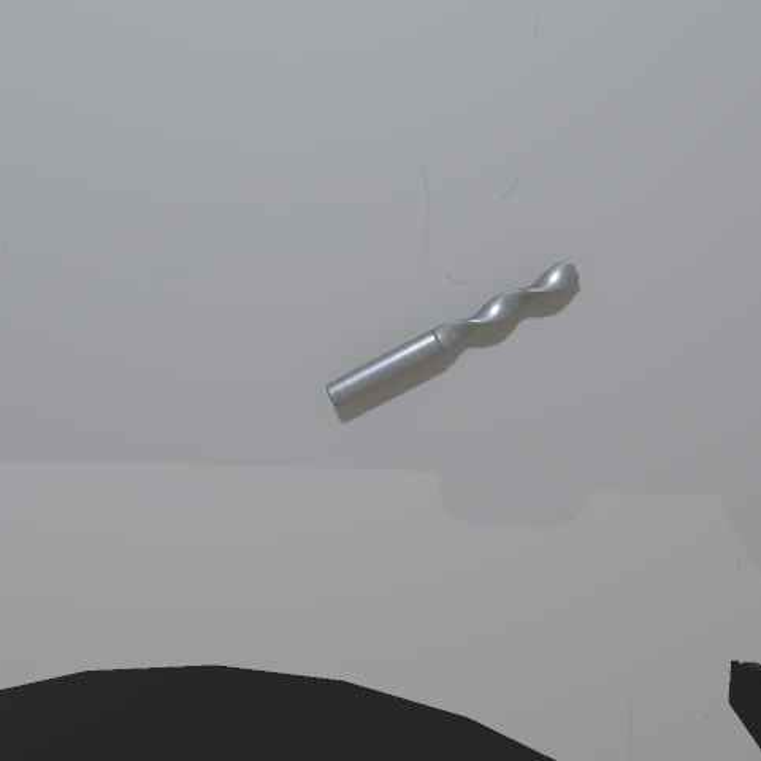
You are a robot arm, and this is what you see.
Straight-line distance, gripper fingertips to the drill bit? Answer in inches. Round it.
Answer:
about 5 inches
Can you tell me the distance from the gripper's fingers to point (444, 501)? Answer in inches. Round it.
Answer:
about 5 inches
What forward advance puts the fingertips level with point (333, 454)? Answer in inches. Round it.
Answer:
about 5 inches
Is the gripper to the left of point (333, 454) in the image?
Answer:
no
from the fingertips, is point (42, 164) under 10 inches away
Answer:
yes
